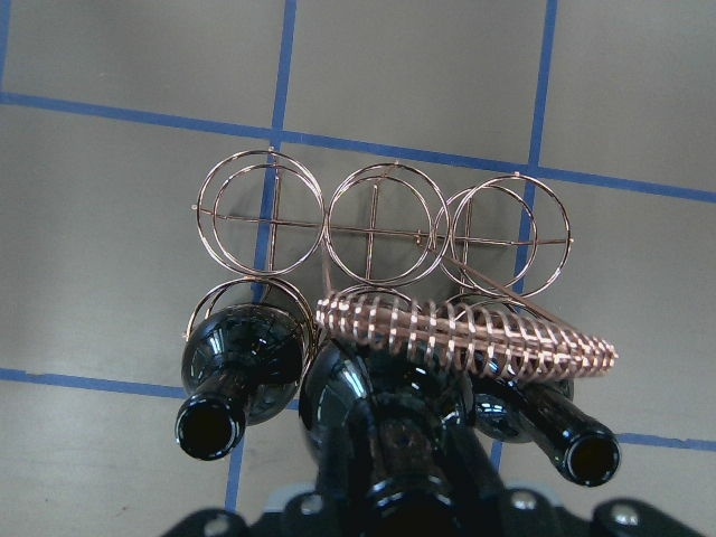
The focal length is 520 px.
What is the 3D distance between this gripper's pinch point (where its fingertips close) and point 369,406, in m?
0.02

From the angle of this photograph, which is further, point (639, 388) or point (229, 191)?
point (639, 388)

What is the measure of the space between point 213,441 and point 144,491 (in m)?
0.31

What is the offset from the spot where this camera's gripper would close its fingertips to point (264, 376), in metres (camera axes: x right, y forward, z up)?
(-0.065, 0.122, -0.001)

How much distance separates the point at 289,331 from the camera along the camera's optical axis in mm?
313

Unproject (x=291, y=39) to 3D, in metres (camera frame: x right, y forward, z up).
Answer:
(-0.065, 0.457, 0.200)

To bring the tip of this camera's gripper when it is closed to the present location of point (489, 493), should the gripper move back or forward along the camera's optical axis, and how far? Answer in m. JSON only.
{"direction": "back", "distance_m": 0.046}

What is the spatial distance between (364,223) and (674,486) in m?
0.39

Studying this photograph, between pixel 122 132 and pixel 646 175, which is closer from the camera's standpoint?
pixel 122 132

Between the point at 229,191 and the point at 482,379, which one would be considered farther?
the point at 229,191

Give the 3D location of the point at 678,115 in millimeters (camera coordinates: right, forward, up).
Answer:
(296, 486, 141)

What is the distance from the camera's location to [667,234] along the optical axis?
0.49 metres

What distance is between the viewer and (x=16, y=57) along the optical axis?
44.1 cm

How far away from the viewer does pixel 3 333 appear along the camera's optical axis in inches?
17.67

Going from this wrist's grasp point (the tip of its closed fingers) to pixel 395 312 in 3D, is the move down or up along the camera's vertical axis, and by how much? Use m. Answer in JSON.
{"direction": "up", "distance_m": 0.046}

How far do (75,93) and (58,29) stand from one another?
0.06m

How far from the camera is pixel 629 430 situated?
1.621ft

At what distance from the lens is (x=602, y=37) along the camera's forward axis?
478mm

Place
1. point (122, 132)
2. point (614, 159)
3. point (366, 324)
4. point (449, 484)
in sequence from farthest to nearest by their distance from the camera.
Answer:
1. point (614, 159)
2. point (122, 132)
3. point (366, 324)
4. point (449, 484)

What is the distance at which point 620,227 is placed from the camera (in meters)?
0.49

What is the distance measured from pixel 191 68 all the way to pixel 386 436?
40.9cm

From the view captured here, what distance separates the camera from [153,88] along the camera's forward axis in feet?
1.48

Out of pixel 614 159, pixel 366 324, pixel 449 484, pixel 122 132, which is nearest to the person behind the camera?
pixel 449 484

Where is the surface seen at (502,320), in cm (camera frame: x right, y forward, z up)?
(4.2, 15.6, -1.7)

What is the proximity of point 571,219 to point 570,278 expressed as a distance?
54 millimetres

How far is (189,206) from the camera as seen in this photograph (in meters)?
0.46

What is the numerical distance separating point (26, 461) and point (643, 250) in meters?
0.59
